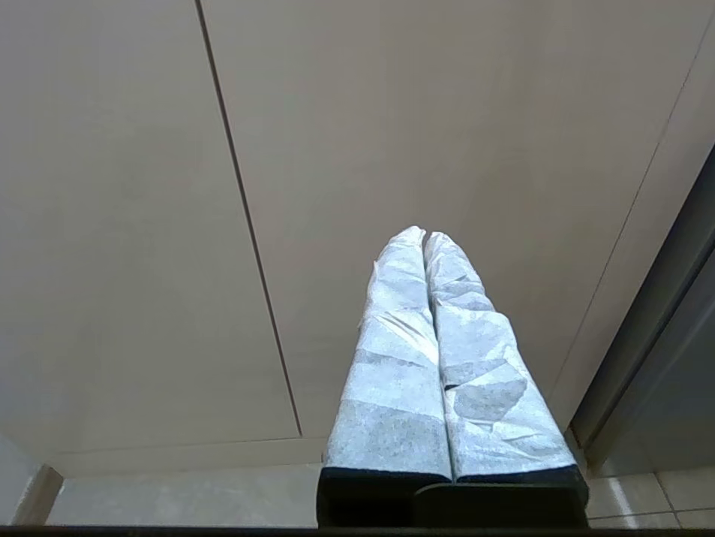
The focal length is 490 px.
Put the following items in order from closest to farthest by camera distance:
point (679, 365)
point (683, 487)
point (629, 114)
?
1. point (629, 114)
2. point (679, 365)
3. point (683, 487)

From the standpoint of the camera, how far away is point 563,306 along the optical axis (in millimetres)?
601

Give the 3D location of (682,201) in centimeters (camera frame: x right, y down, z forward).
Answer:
(33.8, -7.0, 48.8)

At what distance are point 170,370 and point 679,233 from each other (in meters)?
0.651

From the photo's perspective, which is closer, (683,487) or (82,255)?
(82,255)

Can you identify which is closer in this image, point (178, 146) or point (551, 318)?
point (178, 146)

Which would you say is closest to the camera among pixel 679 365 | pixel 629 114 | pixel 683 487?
pixel 629 114

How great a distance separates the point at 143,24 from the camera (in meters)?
0.357

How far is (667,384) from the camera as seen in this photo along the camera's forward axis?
2.005 ft

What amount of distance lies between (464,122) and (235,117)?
194 millimetres

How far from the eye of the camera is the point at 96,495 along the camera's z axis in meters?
0.889

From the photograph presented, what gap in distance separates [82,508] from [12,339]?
44.1 cm

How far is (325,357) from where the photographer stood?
2.148 ft

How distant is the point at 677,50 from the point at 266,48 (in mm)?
328

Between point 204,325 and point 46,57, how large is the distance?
32.3 centimetres

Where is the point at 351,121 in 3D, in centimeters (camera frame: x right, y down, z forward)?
(-0.5, -12.5, 41.5)

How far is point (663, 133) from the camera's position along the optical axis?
0.433m

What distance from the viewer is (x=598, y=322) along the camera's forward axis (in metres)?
0.627

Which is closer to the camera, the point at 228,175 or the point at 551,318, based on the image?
the point at 228,175

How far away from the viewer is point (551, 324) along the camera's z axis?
24.62 inches

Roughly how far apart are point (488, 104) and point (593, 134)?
10.8 cm

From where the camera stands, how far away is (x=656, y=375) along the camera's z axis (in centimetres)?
60.8

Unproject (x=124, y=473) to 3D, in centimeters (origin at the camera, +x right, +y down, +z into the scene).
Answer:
(-41.4, 36.6, 87.7)
